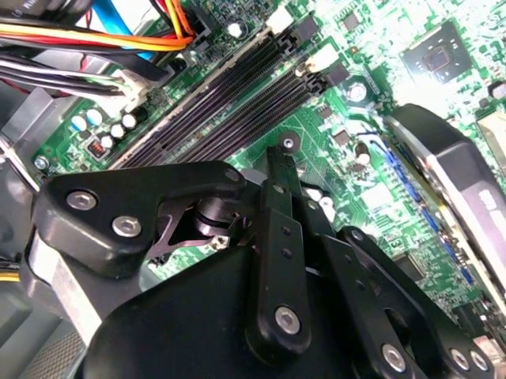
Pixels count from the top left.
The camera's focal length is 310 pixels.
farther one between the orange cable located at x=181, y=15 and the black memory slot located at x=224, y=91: the black memory slot
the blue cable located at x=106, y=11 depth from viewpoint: 10.2 centimetres
